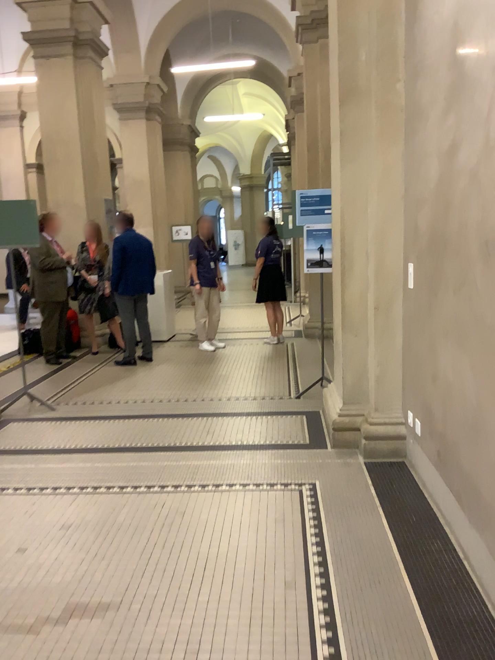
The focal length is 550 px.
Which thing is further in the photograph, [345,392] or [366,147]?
[345,392]

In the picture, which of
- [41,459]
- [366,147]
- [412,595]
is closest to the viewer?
[412,595]

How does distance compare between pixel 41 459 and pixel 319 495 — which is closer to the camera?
pixel 319 495

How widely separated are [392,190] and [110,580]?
2.52m

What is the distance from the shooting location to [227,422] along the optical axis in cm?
418

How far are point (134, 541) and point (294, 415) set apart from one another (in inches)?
73.6

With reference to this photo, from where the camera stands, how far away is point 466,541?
2.35 meters

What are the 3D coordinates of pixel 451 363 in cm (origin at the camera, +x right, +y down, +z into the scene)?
(92, 18, 247)

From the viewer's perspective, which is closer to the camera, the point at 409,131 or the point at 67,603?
the point at 67,603

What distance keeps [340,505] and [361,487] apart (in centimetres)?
25

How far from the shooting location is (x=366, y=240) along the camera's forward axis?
3.47 metres

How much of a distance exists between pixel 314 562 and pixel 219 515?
64 centimetres

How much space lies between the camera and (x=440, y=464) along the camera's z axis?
269cm

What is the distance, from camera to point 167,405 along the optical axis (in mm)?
4680

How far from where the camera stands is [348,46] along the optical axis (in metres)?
3.40

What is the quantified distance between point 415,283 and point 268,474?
1.42 meters

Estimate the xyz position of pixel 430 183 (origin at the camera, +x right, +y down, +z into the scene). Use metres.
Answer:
(0.89, -0.68, 2.67)

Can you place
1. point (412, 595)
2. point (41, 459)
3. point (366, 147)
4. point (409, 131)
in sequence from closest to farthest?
point (412, 595), point (409, 131), point (366, 147), point (41, 459)

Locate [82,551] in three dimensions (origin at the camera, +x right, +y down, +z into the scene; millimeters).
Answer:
(-760, 1062, 2559)

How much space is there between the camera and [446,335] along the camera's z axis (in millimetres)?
2533

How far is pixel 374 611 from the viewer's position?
2.07m

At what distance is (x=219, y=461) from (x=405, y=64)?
102 inches

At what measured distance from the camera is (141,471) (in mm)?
3430
